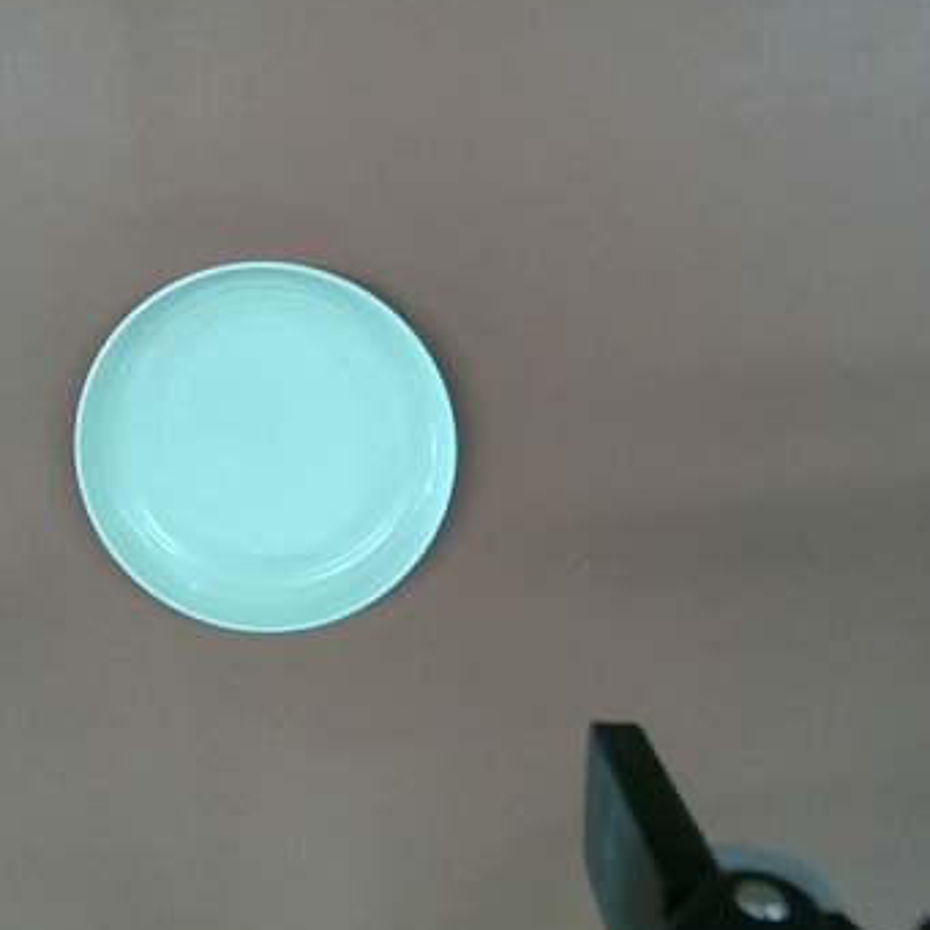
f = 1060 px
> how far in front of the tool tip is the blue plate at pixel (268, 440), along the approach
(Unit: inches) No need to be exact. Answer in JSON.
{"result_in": 16}
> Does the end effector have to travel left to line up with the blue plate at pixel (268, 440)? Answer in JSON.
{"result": true}
